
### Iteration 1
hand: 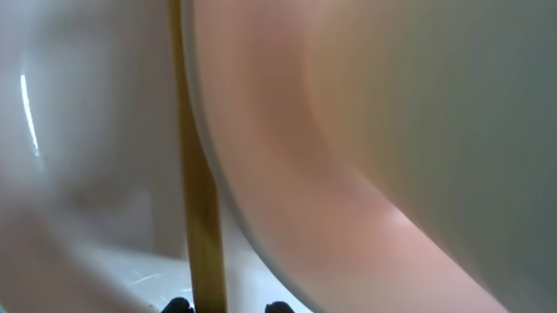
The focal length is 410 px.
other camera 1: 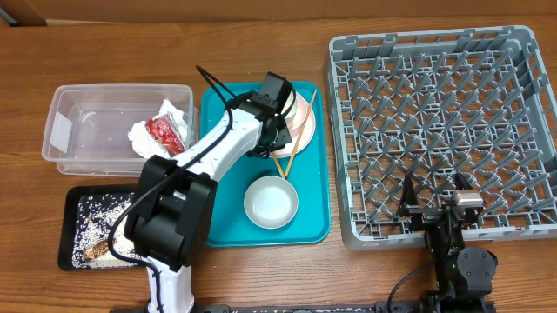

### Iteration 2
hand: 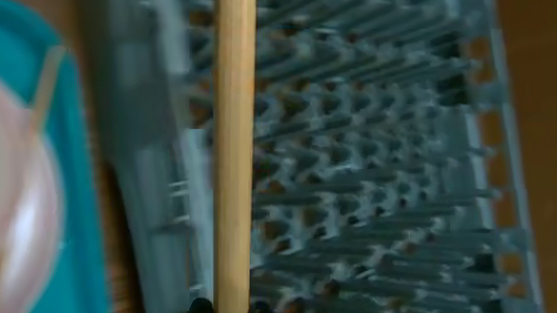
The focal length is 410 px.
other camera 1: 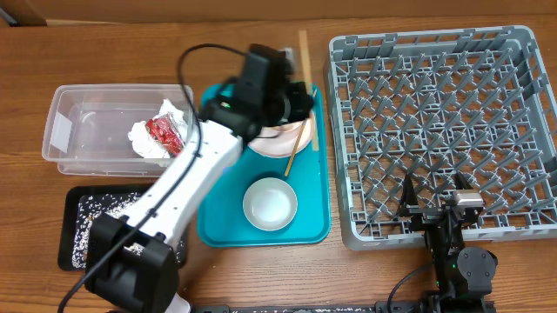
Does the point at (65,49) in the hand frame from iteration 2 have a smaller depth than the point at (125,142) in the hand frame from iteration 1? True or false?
false
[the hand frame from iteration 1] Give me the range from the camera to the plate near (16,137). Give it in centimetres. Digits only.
8.6
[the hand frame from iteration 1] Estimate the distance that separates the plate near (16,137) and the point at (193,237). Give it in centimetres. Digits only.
4.8
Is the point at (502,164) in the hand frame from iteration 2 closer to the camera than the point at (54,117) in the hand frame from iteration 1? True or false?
false
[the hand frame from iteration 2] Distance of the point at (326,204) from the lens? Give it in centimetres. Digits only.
40.1
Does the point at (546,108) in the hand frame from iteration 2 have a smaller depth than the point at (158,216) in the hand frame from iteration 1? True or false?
false
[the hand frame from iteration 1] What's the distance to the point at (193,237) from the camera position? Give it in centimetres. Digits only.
10.3
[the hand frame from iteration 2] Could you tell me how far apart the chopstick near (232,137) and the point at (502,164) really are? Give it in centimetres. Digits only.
57.7
